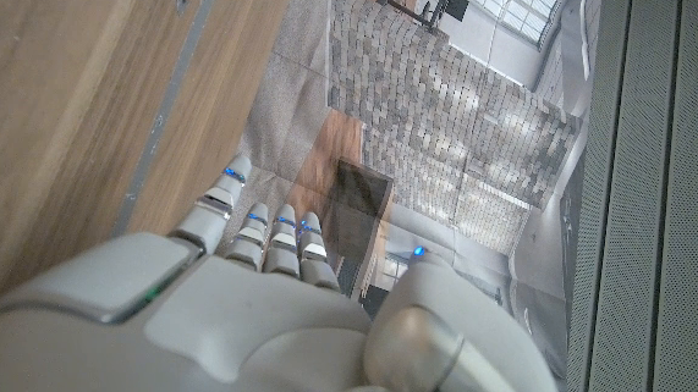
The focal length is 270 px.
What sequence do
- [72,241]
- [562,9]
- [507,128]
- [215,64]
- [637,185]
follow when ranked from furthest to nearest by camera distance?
[637,185]
[562,9]
[507,128]
[215,64]
[72,241]

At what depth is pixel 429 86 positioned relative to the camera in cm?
65.4

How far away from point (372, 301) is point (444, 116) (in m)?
0.420

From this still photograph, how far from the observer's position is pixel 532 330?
0.617 metres

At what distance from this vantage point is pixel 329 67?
1.917 feet

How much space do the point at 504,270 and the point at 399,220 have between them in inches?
10.76

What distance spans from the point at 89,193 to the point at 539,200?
817mm

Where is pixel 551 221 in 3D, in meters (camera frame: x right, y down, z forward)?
(0.493, 0.060, 0.685)

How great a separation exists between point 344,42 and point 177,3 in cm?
45.8

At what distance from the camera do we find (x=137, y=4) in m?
0.166

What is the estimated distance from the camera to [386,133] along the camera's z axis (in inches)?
23.48

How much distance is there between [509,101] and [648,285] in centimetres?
104.4

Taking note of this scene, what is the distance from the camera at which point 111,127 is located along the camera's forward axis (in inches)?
6.82

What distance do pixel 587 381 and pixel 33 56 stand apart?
176.3 centimetres

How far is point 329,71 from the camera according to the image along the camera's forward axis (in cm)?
58.3

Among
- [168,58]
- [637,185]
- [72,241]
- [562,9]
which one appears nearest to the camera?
[72,241]

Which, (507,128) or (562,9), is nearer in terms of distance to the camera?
(507,128)

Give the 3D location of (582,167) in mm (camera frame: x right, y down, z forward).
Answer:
(607, -66, 743)

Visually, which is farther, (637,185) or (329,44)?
(637,185)

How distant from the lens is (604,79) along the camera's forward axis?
1.498 m

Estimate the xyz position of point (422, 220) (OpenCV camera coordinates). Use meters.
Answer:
(0.153, 0.049, 0.577)

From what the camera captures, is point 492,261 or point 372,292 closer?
point 372,292

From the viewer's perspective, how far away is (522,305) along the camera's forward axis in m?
0.620
